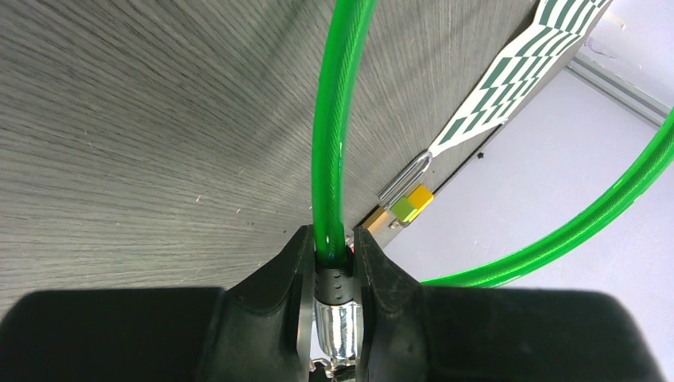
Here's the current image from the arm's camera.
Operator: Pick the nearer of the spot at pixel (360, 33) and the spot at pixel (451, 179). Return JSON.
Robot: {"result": "spot at pixel (360, 33)"}
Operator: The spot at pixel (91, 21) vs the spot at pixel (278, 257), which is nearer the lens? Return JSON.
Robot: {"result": "spot at pixel (91, 21)"}
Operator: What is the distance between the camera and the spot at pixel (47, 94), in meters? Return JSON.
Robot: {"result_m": 0.080}
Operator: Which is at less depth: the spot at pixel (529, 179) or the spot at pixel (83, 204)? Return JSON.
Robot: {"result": "spot at pixel (83, 204)"}
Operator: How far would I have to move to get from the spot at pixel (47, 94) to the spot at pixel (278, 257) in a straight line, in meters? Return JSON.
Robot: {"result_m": 0.070}
